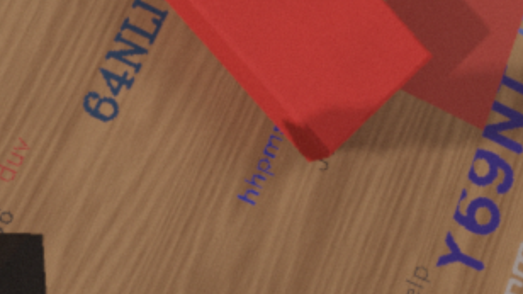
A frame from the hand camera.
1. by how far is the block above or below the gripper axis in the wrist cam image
Jog 4.0 cm up.
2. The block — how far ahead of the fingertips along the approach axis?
The block is 7.7 cm ahead.
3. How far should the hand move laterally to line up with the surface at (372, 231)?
For the surface at (372, 231): 2.4 cm to the right.
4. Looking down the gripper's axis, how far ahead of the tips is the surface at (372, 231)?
About 8.3 cm along the axis.
